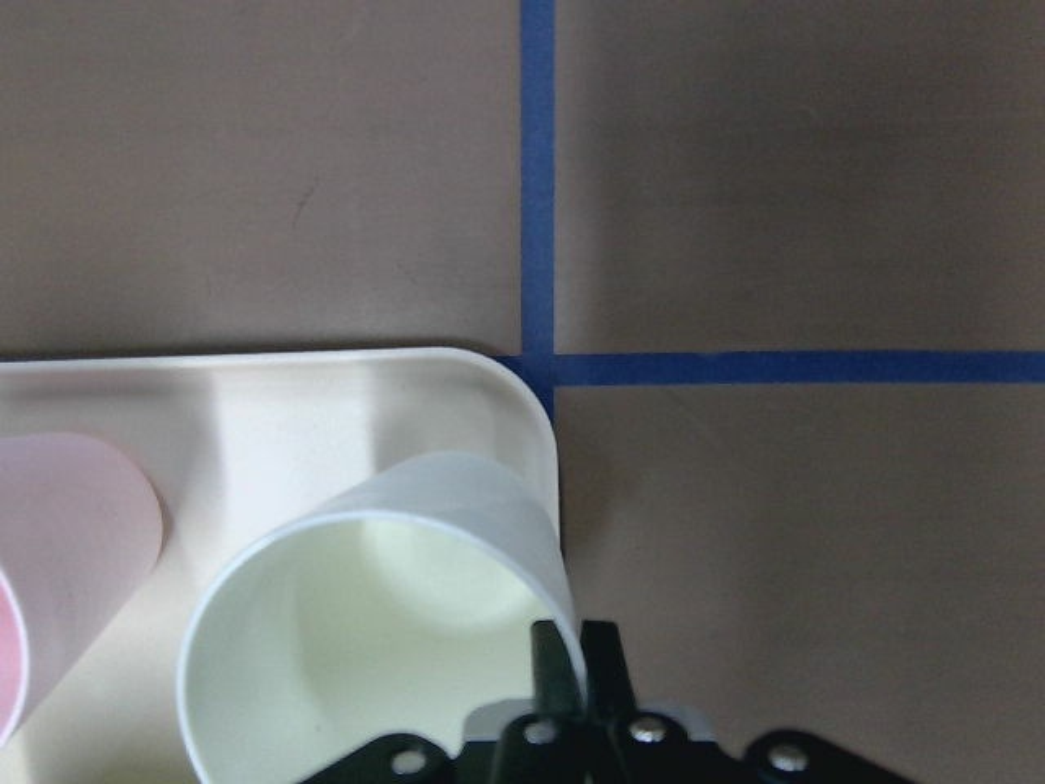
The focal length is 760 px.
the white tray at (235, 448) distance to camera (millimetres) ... 235
